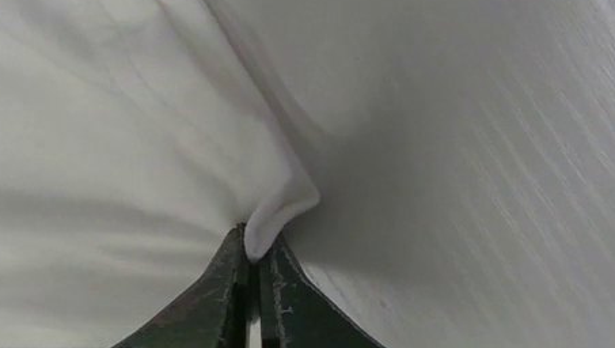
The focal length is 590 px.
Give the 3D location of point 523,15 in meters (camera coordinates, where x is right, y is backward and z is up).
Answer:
(0.043, -0.118, 0.032)

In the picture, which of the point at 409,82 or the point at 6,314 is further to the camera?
the point at 6,314

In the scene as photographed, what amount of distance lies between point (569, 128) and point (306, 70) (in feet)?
0.188

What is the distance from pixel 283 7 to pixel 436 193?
5.5 cm

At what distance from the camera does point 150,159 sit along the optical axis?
0.514ft

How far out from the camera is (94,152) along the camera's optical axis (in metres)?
0.162

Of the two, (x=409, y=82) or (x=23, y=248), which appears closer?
(x=409, y=82)

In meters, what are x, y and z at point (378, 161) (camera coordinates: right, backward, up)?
(0.016, -0.137, 0.003)

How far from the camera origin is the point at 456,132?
5.10 inches

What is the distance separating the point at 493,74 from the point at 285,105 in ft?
0.154

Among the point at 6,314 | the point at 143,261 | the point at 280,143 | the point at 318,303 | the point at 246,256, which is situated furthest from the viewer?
the point at 6,314

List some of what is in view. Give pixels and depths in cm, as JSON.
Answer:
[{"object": "cloth", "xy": [37, 72], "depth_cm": 16.0}]

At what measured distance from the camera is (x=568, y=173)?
0.411 ft

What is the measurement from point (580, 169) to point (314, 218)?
6.0 centimetres

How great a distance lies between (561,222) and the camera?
0.129m

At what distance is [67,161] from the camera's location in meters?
0.165

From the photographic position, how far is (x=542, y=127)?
0.124m

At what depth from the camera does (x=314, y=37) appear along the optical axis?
13.3 centimetres
